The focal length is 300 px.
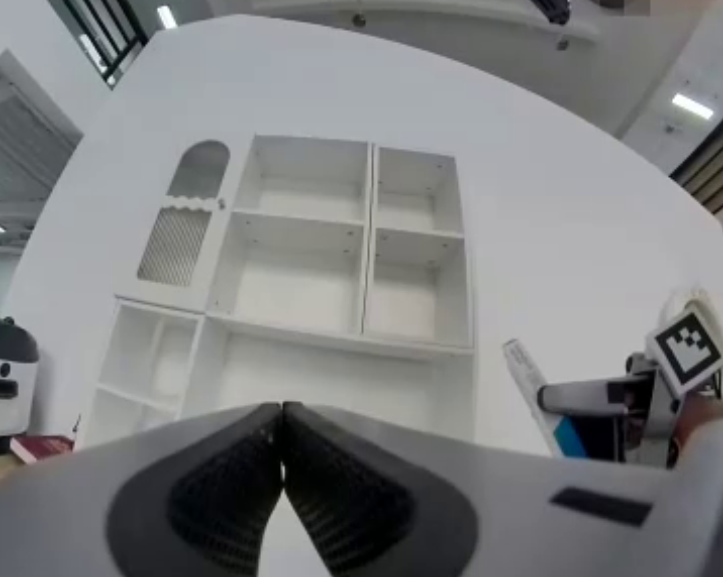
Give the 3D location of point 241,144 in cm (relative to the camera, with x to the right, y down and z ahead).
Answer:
(-38.0, -48.0, 88.0)

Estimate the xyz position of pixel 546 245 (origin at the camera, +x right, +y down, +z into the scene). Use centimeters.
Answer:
(74.6, -15.7, 119.5)

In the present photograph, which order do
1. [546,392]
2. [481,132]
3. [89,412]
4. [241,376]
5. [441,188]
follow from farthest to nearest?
[481,132] > [441,188] > [241,376] > [89,412] > [546,392]

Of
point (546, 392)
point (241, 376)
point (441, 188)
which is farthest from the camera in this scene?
point (441, 188)

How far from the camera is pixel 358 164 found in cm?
105.1

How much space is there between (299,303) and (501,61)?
5596 mm

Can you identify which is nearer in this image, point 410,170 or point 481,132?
point 410,170

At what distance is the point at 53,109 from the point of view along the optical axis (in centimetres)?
106.0

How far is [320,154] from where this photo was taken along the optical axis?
1008 millimetres

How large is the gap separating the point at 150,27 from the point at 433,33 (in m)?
4.42

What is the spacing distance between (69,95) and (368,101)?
6.105 feet

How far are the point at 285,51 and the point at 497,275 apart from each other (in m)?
1.76

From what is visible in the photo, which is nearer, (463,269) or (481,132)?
(463,269)

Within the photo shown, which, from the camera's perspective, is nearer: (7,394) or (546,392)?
(546,392)

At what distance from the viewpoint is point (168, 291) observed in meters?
0.70

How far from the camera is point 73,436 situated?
0.82 m

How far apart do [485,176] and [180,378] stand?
1.45m

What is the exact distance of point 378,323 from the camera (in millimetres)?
1034

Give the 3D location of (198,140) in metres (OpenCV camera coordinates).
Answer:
(-0.544, -0.519, 0.875)

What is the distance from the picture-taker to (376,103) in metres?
1.39

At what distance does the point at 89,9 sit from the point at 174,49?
2.515 feet

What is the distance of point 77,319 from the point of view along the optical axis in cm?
96.6

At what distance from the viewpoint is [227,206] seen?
2.629 feet
